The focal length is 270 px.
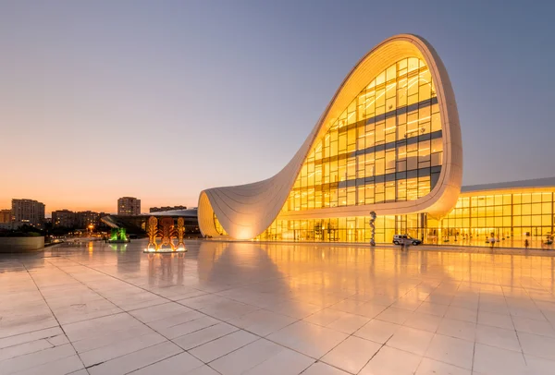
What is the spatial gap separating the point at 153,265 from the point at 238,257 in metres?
6.76

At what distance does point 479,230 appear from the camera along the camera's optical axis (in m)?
52.0

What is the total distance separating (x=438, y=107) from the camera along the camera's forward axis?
32.8 m

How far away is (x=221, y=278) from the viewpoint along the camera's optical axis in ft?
37.7

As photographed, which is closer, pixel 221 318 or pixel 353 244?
pixel 221 318

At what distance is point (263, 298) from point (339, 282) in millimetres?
3772

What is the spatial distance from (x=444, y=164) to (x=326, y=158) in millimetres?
18338

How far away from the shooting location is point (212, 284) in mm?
10297

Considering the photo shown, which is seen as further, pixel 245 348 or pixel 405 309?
pixel 405 309

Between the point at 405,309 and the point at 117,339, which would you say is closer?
the point at 117,339

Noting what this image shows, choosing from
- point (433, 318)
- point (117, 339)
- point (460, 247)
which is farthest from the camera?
point (460, 247)

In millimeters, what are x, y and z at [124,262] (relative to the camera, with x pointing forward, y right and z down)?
(16938, -9523, 4690)

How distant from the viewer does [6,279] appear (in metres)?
11.3

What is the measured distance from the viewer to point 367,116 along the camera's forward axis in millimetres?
41688

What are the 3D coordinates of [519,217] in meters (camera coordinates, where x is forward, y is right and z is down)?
(47.81, 42.48, 5.28)

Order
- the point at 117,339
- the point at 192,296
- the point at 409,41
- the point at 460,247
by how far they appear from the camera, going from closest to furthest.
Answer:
the point at 117,339 < the point at 192,296 < the point at 460,247 < the point at 409,41

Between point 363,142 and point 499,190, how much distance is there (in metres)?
26.2

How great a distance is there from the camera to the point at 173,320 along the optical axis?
6.28 meters

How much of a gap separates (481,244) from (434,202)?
10.7 m

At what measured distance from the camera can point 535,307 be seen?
734cm

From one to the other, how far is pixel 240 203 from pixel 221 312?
49346 millimetres

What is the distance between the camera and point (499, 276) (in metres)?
12.0

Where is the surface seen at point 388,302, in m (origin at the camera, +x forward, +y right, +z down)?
(7.67, 3.14, 3.24)
